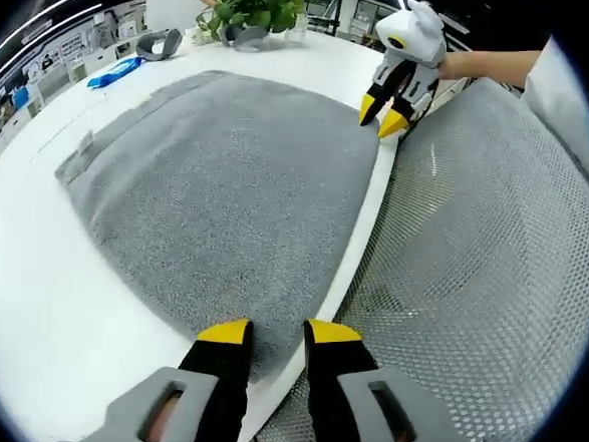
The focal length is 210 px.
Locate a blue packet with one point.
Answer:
[113,73]

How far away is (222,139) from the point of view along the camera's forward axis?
0.206 metres

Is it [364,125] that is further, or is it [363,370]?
[364,125]

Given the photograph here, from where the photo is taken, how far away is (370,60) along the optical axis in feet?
2.315

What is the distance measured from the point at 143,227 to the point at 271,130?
16.8cm

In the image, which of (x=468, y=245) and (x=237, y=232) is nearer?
(x=468, y=245)

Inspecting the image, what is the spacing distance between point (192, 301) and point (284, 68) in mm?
477

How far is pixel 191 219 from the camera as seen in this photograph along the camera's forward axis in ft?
0.492

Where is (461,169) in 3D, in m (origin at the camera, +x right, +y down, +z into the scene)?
(0.150, -0.046, 0.143)

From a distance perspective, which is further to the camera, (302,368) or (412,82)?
(412,82)

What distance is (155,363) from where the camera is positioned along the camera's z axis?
0.090 meters

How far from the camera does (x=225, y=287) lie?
129 millimetres

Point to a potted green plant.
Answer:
(253, 6)

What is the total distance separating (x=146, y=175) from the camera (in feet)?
0.538

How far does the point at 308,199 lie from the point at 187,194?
0.339 ft

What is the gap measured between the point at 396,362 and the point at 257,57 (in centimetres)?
62.9

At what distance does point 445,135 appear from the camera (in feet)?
0.620

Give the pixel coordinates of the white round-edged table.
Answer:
(33, 311)

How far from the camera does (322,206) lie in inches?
7.05

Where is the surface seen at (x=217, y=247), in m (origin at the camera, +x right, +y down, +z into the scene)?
(-0.055, 0.018, 0.143)
